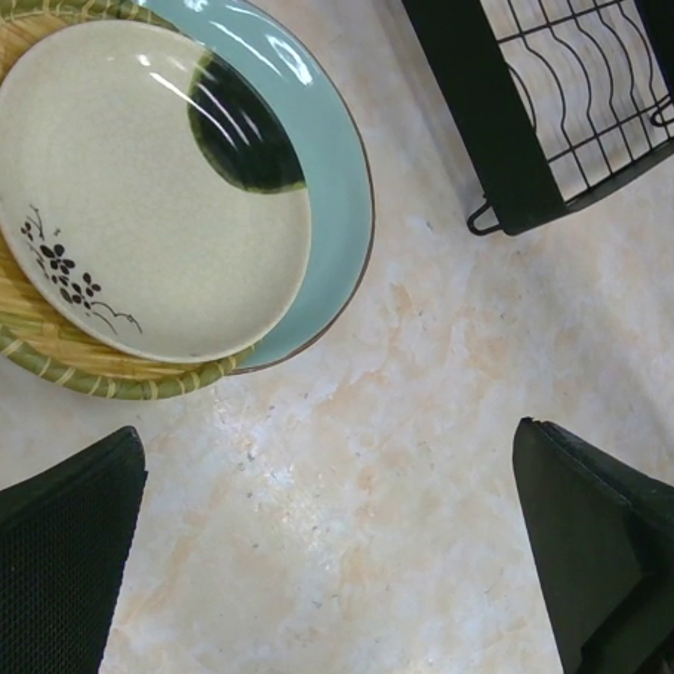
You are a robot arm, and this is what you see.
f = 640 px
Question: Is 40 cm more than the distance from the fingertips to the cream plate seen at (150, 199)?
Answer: yes

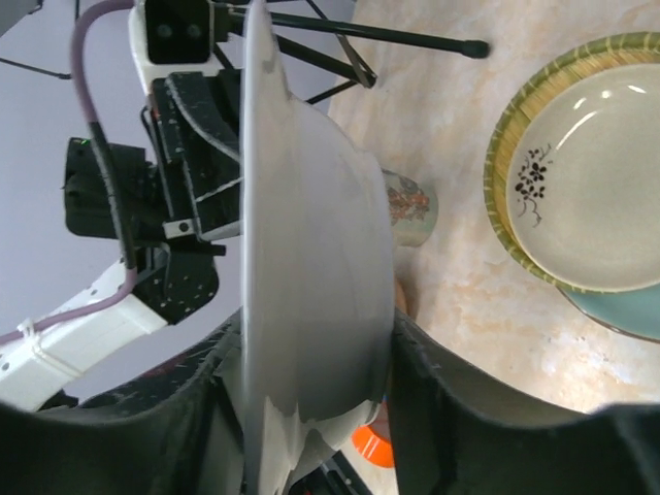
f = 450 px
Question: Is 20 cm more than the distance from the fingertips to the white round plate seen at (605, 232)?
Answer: no

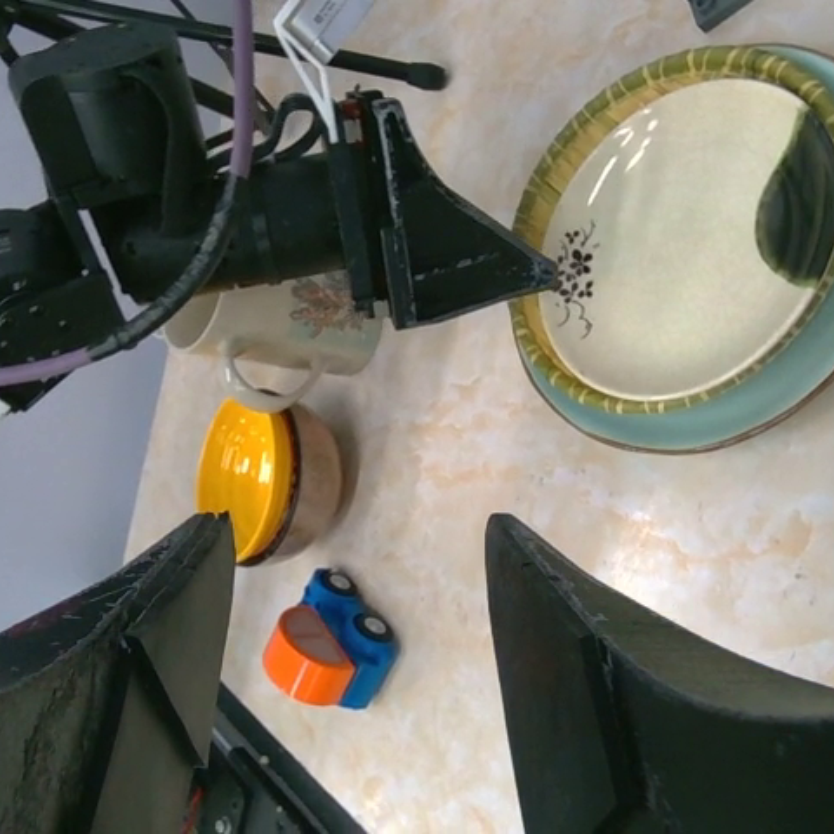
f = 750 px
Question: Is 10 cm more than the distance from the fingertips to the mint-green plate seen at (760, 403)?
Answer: no

